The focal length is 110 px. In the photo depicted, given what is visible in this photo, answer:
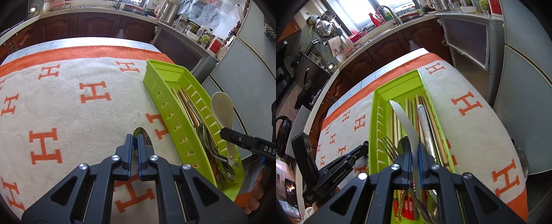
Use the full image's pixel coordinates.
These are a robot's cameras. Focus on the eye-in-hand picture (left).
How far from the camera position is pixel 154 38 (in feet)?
2.861

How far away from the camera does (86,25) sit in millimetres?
595

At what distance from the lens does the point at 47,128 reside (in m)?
0.100

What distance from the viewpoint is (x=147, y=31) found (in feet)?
2.729

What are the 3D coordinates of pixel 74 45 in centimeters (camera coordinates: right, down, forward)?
(-17.9, -18.4, 23.5)

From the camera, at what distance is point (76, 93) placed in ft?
0.477

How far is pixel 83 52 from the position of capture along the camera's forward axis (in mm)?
219

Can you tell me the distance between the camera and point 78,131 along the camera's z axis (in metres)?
0.115

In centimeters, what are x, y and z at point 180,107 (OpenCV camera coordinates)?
(5.8, -0.2, 12.7)

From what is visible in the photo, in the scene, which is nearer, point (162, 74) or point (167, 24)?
point (162, 74)

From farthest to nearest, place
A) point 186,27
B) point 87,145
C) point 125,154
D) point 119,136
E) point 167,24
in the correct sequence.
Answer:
point 167,24 > point 186,27 > point 119,136 > point 87,145 > point 125,154

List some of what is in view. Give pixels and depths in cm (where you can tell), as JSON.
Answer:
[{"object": "orange-and-cream H-patterned cloth", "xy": [69, 107], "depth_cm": 12.8}, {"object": "metal spoon", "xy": [145, 137]}, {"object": "green utensil tray", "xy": [164, 66], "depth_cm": 20.7}]

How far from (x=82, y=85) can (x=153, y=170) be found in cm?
16.0

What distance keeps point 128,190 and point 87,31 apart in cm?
99.4

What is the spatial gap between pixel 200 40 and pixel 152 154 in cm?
96.0

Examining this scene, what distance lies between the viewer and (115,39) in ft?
1.107

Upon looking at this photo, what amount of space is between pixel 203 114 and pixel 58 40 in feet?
1.625

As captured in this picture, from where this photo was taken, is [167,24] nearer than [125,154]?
No
